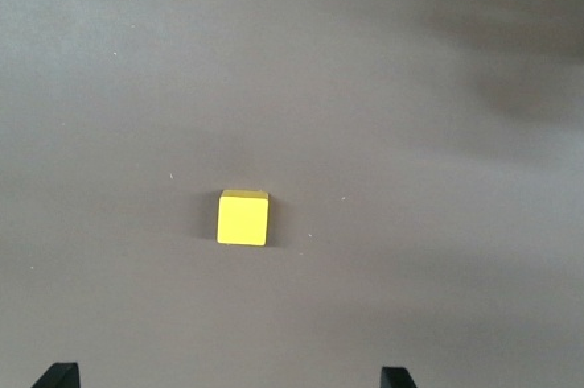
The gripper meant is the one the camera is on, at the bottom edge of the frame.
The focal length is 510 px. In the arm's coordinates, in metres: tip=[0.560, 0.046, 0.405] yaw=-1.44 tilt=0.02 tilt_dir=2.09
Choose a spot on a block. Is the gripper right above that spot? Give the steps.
Block: pixel (242, 218)
Going straight down, the gripper lands at: (262, 208)
Error right in the picture ≈ -0.021 m
Error up in the picture ≈ -0.010 m
Picture right, in the arm's axes = (cos(yaw), sin(yaw)) = (cos(-1.44), sin(-1.44)) = (0.130, -0.991)
Picture up, in the arm's axes = (-sin(yaw), cos(yaw)) = (0.991, 0.130)
Move = error right · picture right + error up · picture up = -0.021 · (0.130, -0.991) + (-0.010) · (0.991, 0.130) = (-0.013, 0.020) m
New position = tip + move = (0.560, 0.046) + (-0.013, 0.020) = (0.547, 0.066) m
Length of the move = √((-0.013)² + 0.020²) = 0.024 m
Lined up (within 0.02 m)? 0.024 ≥ 0.02, so no
